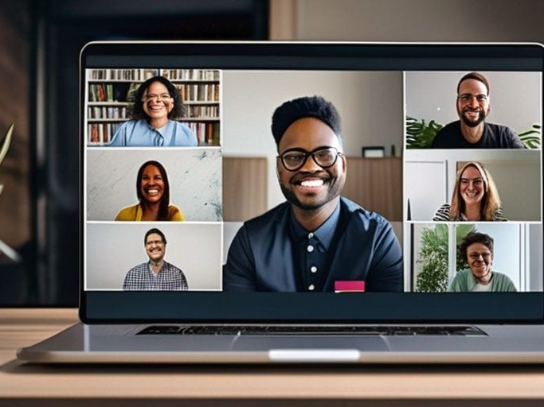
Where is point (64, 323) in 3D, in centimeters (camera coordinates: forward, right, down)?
(91, -22, 13)

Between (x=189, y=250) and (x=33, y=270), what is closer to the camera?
(x=189, y=250)

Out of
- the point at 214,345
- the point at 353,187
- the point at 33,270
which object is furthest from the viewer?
the point at 33,270

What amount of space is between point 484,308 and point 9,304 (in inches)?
26.6

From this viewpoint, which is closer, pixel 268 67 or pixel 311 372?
pixel 311 372

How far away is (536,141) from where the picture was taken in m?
0.78

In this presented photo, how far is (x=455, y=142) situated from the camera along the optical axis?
774 millimetres

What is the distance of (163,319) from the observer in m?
0.78

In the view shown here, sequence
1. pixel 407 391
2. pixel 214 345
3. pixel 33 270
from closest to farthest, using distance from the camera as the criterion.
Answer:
pixel 407 391, pixel 214 345, pixel 33 270

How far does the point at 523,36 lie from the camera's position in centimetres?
117

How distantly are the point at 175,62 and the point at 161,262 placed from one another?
0.19 m

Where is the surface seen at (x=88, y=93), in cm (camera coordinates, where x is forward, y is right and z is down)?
(80, -17, -10)

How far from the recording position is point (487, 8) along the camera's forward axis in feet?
3.83

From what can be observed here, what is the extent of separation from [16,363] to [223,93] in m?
0.31

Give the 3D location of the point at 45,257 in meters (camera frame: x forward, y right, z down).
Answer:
(1.16, -0.31, 0.07)

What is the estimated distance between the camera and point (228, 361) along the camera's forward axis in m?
0.58

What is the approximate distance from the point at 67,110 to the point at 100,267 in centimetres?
43

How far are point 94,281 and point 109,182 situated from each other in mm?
92

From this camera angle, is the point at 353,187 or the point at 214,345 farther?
the point at 353,187

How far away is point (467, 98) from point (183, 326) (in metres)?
0.33

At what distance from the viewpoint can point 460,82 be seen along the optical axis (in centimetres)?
79

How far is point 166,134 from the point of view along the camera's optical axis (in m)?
0.79

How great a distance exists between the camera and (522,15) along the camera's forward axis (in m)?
1.17
